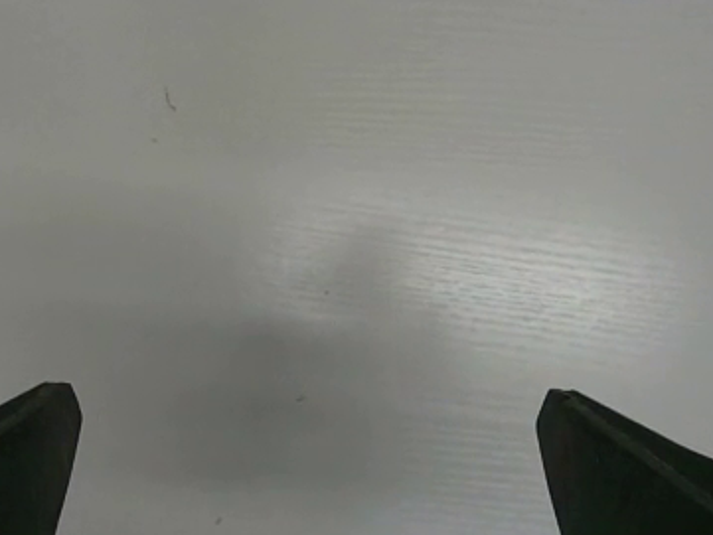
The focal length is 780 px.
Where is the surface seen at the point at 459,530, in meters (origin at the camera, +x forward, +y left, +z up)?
(0.343, -0.045, -0.117)

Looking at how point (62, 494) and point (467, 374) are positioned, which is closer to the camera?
point (62, 494)

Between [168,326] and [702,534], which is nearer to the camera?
[702,534]

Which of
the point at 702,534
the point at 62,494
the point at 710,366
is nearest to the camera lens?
the point at 702,534

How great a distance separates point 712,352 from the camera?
343mm

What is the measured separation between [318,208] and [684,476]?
0.259m

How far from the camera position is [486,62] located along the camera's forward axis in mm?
346

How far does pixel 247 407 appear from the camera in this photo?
34.5 cm

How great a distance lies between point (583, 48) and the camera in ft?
1.136

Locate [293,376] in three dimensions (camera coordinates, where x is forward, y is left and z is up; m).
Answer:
(0.345, 0.028, -0.049)

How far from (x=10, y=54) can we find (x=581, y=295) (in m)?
0.278

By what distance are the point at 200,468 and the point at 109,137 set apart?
15.5cm

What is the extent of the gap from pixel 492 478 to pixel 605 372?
0.068 metres

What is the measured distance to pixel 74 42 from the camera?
34.8 centimetres

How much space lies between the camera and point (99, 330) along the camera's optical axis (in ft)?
1.134

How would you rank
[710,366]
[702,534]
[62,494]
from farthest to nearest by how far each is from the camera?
[710,366] → [62,494] → [702,534]

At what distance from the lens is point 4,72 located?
348mm

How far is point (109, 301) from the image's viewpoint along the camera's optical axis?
346mm

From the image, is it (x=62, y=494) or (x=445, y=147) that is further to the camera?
(x=445, y=147)

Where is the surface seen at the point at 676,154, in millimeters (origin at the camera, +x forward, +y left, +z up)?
(345, -138, 49)

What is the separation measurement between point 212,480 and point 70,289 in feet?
0.355

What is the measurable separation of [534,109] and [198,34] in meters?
0.152

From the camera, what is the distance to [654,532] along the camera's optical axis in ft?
0.333
